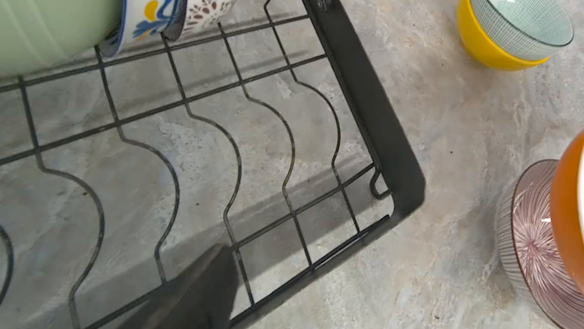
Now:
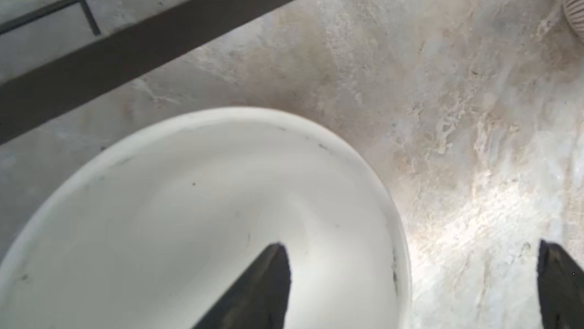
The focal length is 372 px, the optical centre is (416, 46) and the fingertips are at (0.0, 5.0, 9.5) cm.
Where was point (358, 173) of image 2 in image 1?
out of view
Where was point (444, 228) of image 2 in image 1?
out of view
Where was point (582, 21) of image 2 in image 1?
[509, 271]
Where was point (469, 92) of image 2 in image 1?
out of view
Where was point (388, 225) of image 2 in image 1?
out of view
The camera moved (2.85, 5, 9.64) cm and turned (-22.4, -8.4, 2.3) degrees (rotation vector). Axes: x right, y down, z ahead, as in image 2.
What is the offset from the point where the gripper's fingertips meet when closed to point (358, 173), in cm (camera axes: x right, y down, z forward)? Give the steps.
Same point in image 1: out of view, so can't triangulate
Depth ≈ 12.9 cm
Right of the camera ≈ -2.0 cm
Down from the camera ≈ 4.1 cm
Offset = (right, down, depth) − fingertips = (-2.0, 4.1, 12.9) − (0.0, 5.0, 9.5) = (-2.0, -0.9, 3.4) cm
Would the fingertips close on that exact spot? no
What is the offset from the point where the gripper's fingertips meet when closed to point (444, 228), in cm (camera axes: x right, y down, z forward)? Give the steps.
Same point in image 1: out of view, so can't triangulate
Depth ≈ 18.7 cm
Right of the camera ≈ 1.4 cm
Down from the camera ≈ 8.6 cm
Offset = (right, down, depth) − fingertips = (1.4, 8.6, 18.7) − (0.0, 5.0, 9.5) = (1.4, 3.6, 9.2) cm
Would the fingertips close on that exact spot? no
